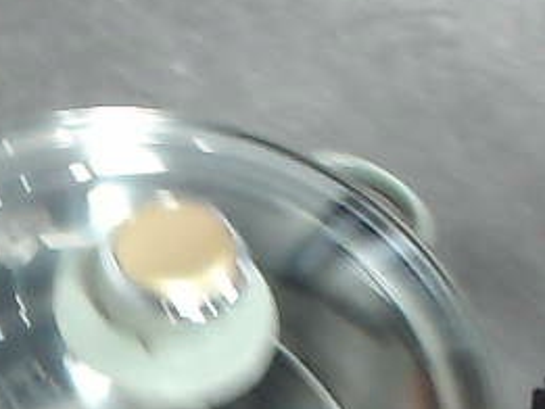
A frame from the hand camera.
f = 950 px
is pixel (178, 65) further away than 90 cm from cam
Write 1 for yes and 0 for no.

0

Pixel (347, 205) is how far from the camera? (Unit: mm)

405

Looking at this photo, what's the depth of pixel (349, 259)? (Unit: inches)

15.7

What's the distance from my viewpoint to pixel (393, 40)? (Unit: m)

0.729

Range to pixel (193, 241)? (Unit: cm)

29.1

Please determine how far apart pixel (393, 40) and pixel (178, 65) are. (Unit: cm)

17.4

